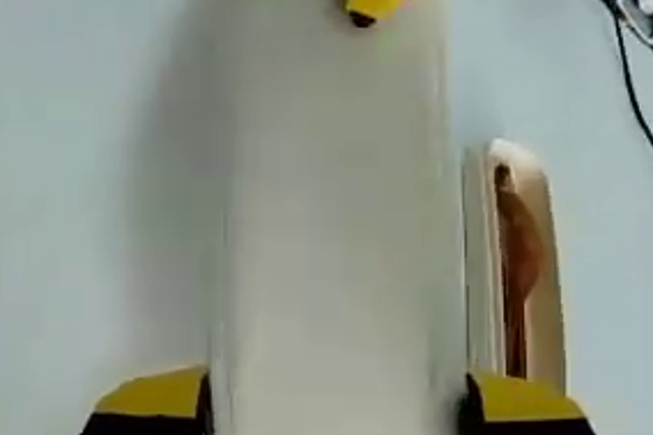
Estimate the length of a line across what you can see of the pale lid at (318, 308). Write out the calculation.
Real size ≈ 5.1 cm
Opposite edges: (217, 308), (461, 308)
Size in pixels = 461 − 217 = 244 px
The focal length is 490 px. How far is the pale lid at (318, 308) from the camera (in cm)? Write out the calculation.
Distance from the camera = focal length × real size / size in pixels = 490 × 5.1 / 244 = 10.2 cm
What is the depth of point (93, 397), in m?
0.130
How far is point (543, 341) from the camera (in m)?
0.218
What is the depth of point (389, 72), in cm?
10.7
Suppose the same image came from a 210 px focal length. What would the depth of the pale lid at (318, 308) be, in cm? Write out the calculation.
Distance from the camera = focal length × real size / size in pixels = 210 × 5.1 / 244 = 4.4 cm
